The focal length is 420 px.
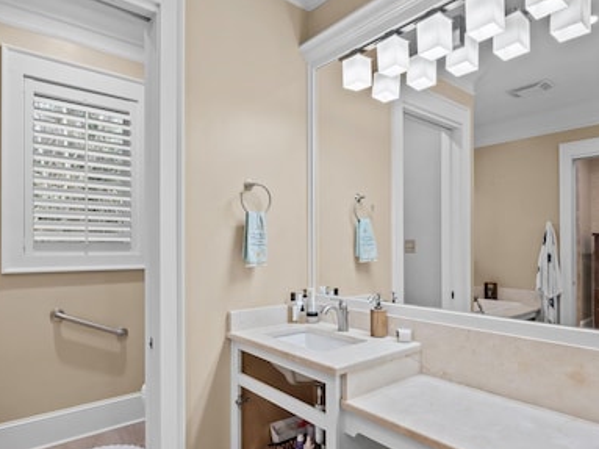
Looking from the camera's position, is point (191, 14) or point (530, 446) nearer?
point (530, 446)

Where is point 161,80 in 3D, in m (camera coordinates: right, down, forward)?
(-0.59, -0.61, 1.83)

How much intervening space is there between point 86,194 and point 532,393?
2728 millimetres

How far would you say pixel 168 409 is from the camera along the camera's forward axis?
1.78 m

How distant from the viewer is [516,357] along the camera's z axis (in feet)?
4.71

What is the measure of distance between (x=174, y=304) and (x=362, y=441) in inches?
37.3

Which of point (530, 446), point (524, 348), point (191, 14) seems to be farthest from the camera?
point (191, 14)

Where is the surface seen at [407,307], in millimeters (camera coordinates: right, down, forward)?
(487, 376, 1860)

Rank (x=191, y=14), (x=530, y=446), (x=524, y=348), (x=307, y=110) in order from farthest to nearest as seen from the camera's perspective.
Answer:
1. (x=307, y=110)
2. (x=191, y=14)
3. (x=524, y=348)
4. (x=530, y=446)

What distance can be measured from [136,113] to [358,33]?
1.75m

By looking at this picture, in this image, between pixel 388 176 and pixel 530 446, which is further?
pixel 388 176

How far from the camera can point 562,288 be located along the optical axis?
4.51ft

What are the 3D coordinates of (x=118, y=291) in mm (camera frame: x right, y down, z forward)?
(-1266, 476, 2924)

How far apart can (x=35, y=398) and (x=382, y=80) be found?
273 cm

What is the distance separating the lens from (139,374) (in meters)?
2.97

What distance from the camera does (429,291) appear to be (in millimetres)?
1802

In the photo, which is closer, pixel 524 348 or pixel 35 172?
pixel 524 348

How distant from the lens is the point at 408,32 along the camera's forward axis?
6.29 ft

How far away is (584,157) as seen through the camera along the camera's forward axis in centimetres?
135

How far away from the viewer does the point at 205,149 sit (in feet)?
6.45

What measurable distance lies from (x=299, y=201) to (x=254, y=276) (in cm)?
49

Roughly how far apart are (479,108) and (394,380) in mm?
1121

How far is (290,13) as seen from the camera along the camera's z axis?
92.4 inches
